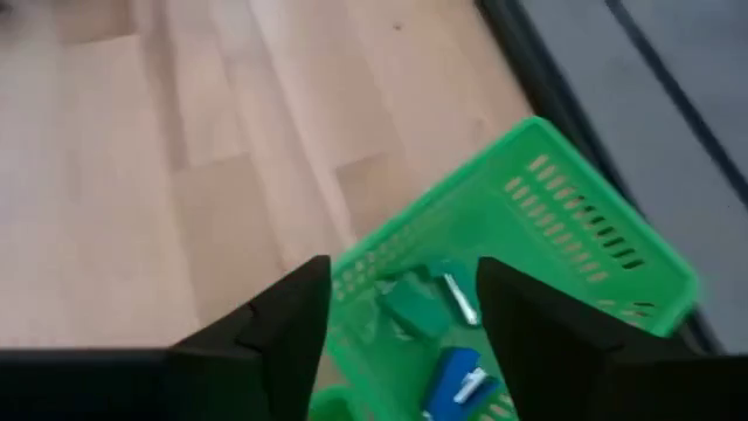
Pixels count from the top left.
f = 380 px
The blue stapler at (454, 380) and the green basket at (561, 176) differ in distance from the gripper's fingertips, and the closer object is the blue stapler.
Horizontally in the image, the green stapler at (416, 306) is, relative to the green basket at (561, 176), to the left.
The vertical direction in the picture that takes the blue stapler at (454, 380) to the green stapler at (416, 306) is up.
